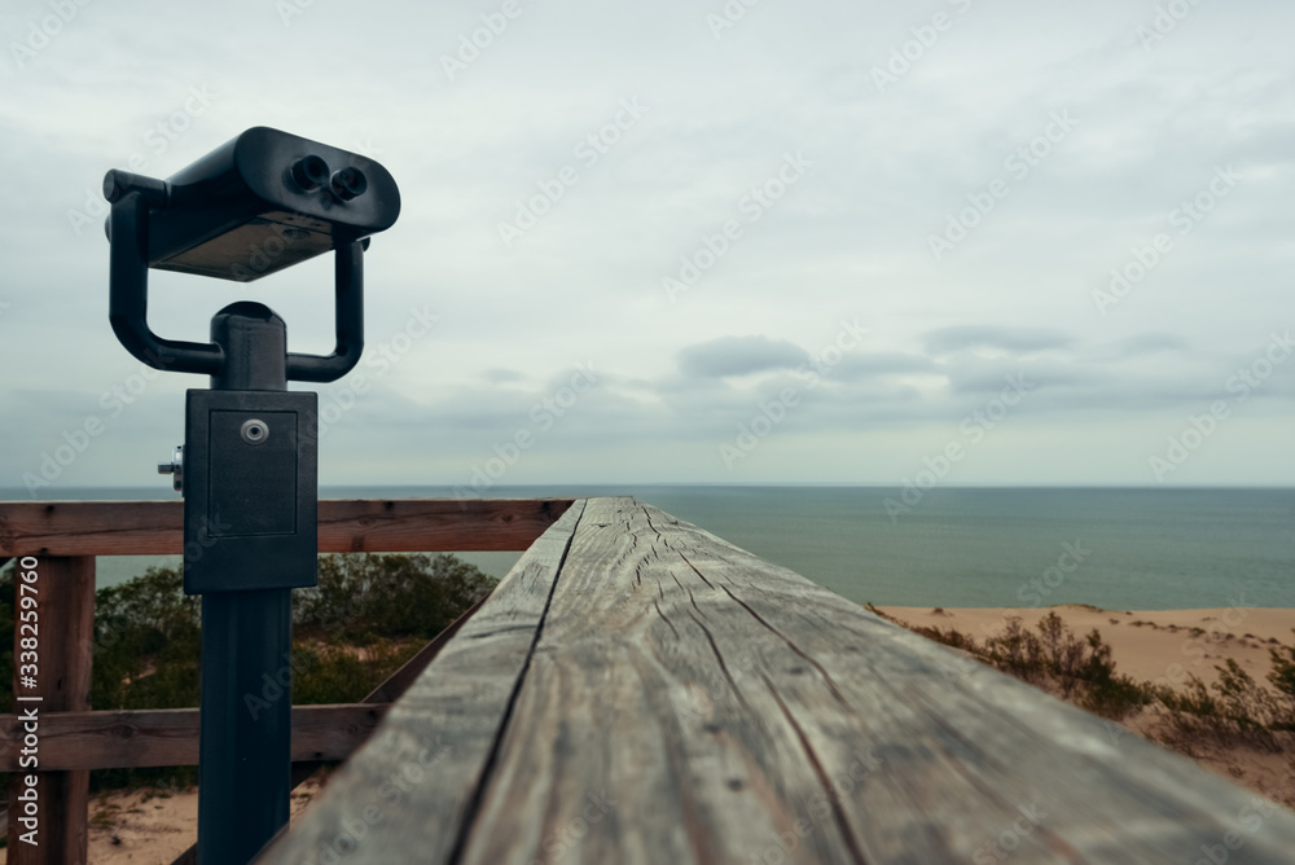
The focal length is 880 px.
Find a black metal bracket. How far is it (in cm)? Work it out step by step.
Position in the image: (210, 355)
Edges: (112, 257), (363, 350)
Apparent span = √((363 - 112)² + (350 - 257)²) = 268 px
Physical span ≈ 35.0 cm
Depth = focal length × physical span / apparent span = 880 × 35.0 / 268 = 114.9 cm
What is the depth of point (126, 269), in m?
1.144
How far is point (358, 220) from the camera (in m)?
1.221
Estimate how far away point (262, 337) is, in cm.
118.5
